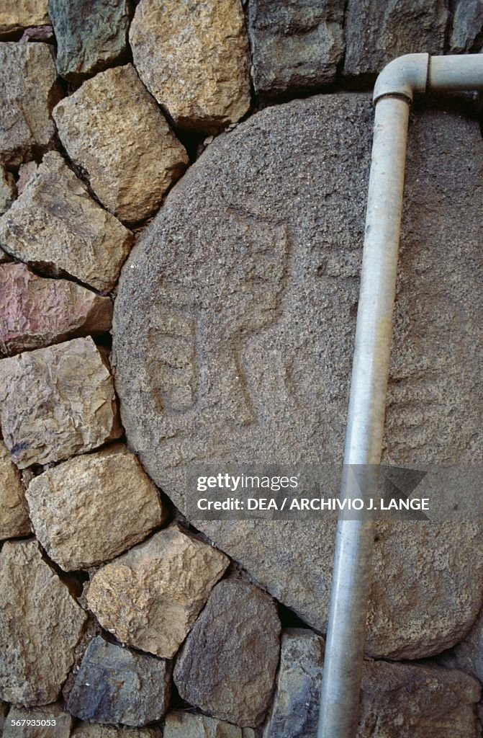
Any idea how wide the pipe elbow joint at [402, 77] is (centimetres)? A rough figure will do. 6
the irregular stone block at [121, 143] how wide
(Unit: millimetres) 137
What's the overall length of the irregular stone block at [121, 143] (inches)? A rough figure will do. 8
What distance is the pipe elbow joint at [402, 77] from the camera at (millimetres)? 889
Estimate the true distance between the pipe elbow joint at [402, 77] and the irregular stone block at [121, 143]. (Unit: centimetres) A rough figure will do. 39
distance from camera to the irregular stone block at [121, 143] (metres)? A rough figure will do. 1.00
